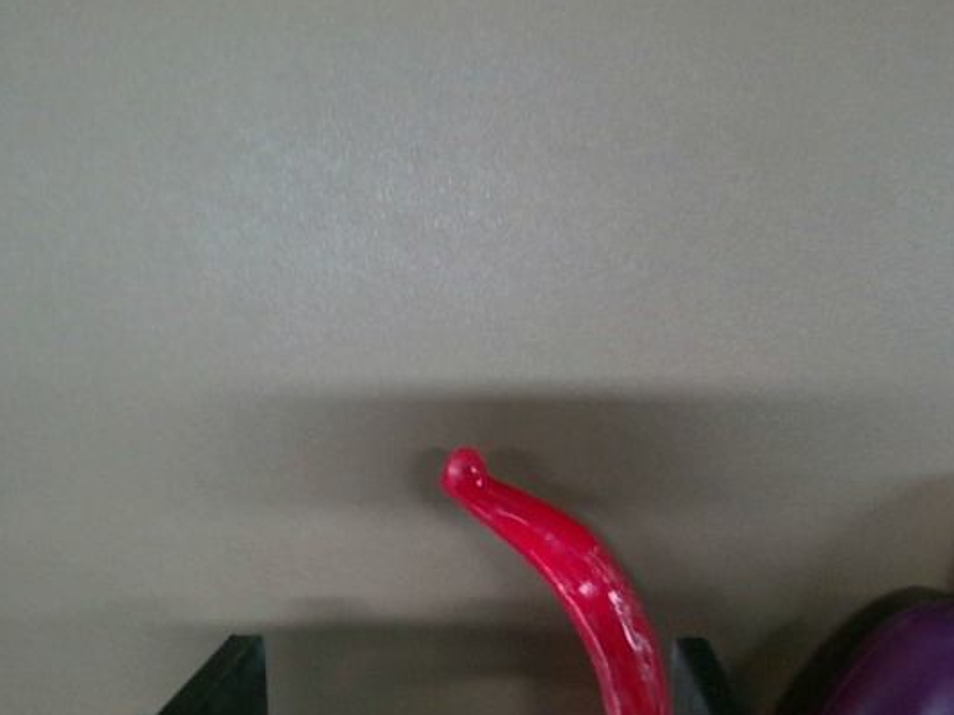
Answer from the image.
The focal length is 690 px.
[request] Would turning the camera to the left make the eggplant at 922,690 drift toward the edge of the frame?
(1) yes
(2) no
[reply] 1
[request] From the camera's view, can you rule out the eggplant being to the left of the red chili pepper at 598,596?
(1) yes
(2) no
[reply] 1
